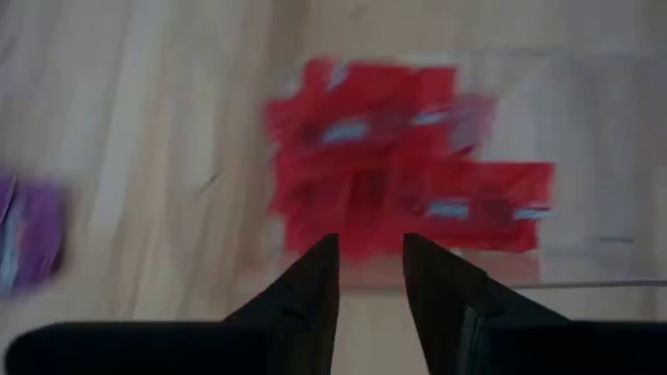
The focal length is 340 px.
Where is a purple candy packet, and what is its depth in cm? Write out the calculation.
Pixel: (31, 199)
Edge pixels: (31, 182), (31, 285)
Size in pixels = 285 - 182 = 103 px
Real size ≈ 7.8 cm
Depth = focal length * real size / size in pixels = 340 * 7.8 / 103 = 25.7 cm
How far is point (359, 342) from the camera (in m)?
0.223
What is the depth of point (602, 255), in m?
0.219
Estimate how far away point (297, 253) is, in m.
0.227
